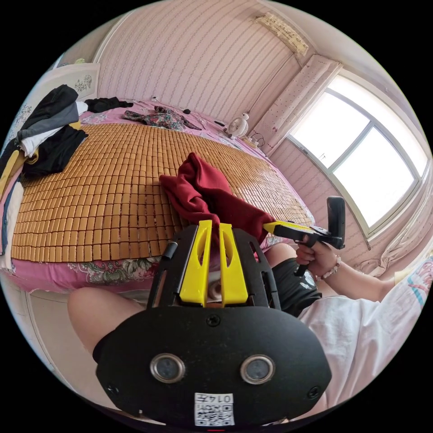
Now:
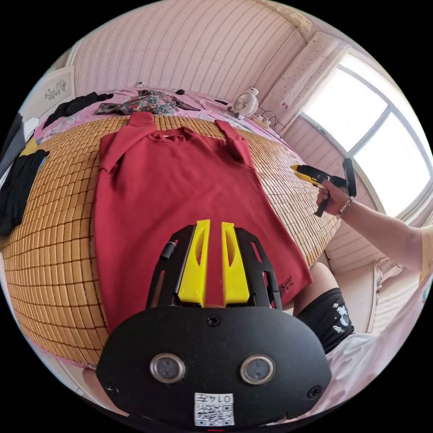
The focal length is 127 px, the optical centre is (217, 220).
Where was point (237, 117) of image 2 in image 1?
[229, 137]
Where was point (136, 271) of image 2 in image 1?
[157, 204]
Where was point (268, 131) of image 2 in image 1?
[256, 150]
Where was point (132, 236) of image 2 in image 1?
[156, 189]
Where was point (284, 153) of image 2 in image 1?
[265, 168]
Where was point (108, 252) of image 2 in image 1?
[141, 193]
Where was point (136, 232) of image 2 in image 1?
[159, 188]
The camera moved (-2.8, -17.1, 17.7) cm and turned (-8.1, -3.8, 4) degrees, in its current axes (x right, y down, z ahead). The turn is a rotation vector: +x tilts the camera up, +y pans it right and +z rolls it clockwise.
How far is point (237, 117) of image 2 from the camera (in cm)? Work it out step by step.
Match in image 1: (229, 137)
Lens distortion: too large to triangulate
Estimated depth ≈ 83.7 cm
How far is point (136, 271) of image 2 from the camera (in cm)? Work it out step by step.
Match in image 1: (157, 204)
Lens distortion: too large to triangulate
Estimated depth ≈ 17.4 cm
